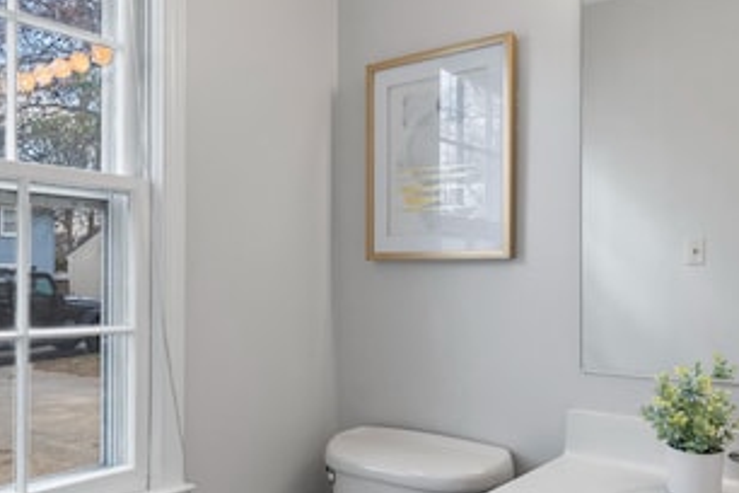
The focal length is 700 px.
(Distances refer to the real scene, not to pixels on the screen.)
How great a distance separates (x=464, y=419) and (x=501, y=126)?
76 cm

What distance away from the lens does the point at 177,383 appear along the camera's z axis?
1.65 metres

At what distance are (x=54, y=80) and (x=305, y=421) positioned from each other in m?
1.10

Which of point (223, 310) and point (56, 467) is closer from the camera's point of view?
point (56, 467)

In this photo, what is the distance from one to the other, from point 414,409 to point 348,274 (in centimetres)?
44

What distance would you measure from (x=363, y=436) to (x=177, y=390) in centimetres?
53

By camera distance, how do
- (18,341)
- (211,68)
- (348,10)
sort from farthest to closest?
(348,10), (211,68), (18,341)

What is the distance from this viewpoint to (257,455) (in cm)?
185

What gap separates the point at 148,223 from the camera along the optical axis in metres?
1.63

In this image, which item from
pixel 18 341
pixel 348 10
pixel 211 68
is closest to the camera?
pixel 18 341

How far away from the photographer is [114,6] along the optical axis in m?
1.65

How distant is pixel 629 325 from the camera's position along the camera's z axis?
5.13 ft

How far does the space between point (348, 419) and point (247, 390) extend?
1.23 ft

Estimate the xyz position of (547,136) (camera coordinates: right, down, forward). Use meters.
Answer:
(0.43, -0.26, 1.72)

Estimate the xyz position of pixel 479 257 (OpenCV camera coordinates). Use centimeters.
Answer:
(28, 3, 178)

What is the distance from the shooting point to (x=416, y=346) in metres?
1.92

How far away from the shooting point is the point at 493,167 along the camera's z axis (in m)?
1.78

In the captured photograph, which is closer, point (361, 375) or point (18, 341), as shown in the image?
point (18, 341)

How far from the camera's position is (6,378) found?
1.41m

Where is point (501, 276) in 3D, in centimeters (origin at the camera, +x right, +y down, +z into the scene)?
(33, 8, 177)

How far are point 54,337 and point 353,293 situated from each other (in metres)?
0.86

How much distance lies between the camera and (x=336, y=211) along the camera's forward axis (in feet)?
6.93
